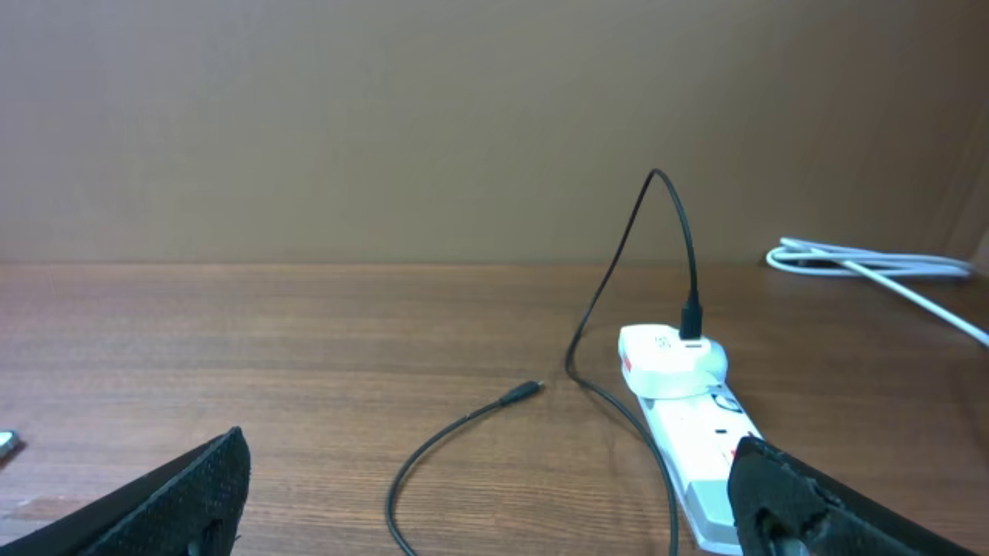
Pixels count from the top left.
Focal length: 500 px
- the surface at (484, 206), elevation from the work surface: 7 centimetres
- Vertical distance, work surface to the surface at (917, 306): 0 centimetres
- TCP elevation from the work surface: 19 centimetres
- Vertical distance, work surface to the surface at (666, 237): 3 centimetres
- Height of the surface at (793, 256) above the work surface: 2 centimetres
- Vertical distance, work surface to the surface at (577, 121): 17 centimetres
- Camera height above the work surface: 26 centimetres
